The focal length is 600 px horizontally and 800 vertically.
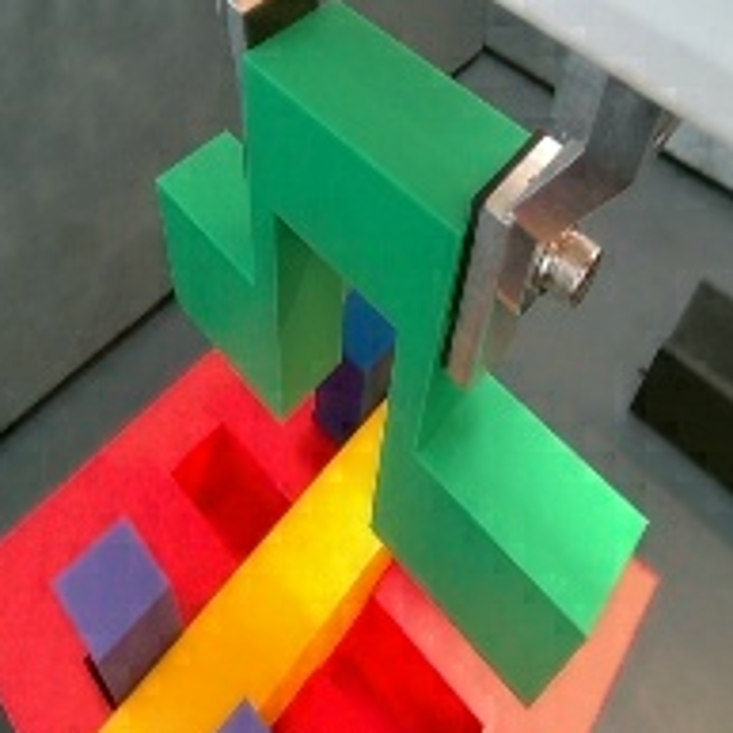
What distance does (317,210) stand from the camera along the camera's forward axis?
0.140 m

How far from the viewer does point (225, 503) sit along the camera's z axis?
332 millimetres

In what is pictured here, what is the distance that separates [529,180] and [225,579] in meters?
0.205

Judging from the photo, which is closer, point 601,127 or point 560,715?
point 601,127

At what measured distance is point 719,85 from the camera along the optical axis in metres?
0.063

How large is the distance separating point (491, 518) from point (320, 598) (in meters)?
0.109

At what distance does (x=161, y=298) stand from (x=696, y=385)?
0.348 m

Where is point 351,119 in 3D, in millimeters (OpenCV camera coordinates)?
(-3, -40, 127)

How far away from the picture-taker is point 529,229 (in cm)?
10.5

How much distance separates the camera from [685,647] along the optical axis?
32.7 cm

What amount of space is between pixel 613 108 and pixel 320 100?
6.2 centimetres

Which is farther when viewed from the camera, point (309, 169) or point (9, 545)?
point (9, 545)

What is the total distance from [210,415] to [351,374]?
0.087 metres

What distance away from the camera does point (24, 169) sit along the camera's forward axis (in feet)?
1.172

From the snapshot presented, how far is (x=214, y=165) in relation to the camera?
203mm

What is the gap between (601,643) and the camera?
0.268 metres

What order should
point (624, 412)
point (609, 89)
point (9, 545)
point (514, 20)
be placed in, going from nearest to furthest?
1. point (609, 89)
2. point (9, 545)
3. point (624, 412)
4. point (514, 20)

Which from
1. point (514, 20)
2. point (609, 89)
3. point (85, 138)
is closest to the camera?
point (609, 89)

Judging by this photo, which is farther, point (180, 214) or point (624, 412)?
point (624, 412)

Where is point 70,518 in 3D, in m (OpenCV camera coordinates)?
(-0.140, 0.054, 0.272)

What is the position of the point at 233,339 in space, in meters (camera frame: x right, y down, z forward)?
(-0.046, -0.007, 0.203)

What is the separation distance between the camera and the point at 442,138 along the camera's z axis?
126 mm

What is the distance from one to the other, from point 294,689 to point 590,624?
0.457ft
